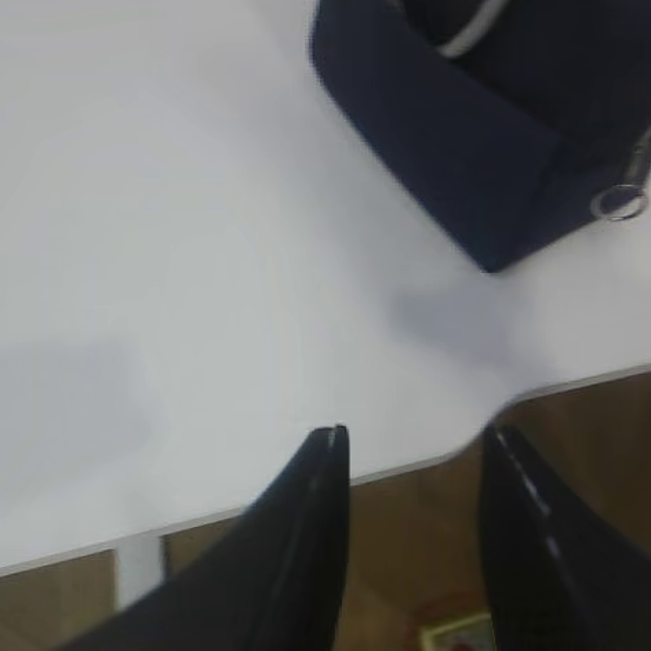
fingertip move to the bag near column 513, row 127 (L/R, U/D, F/B) (inches; positive means right and up and forward):
(2, 1, 10)
